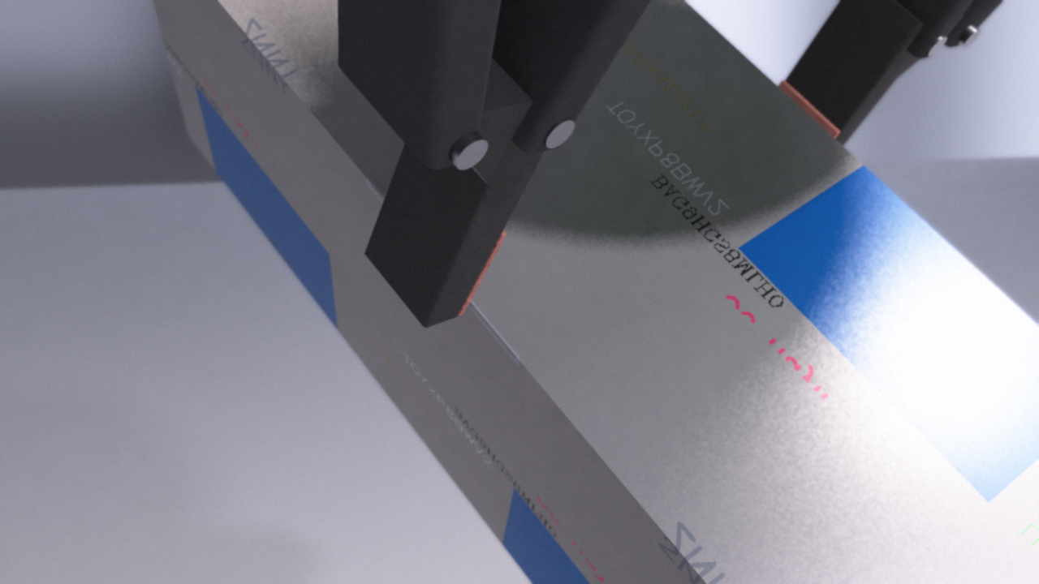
Q: So how far is the spot at pixel <1028, 337> from the spot at pixel <113, 295>? Use centimetres. A rough figure will do. Tell me briefly.
A: approx 155 cm
Q: Camera distance of the spot at pixel <1023, 289>? Use centimetres. A rough figure will do. Tell me briefly.
A: Roughly 150 cm.
Q: Quick one: depth of the spot at pixel <831, 45>? Use centimetres. A rough figure will do. Tell me briefly.
A: Close to 22 cm.
Q: Now determine: the spot at pixel <113, 295> or the spot at pixel <231, 506>, which is farther from the camera? Answer in a sentence.
A: The spot at pixel <113, 295> is deeper.
Q: Tell me how far into the scene the spot at pixel <553, 153> sits, measured from the camera. Use centimetres. A rough figure will do. Tell me briefly.
A: Estimated at 18 cm.
Q: The spot at pixel <901, 264> is how far from the camera? Use centimetres. A rough figure will do. Tell me briefly.
A: 18 cm, roughly.
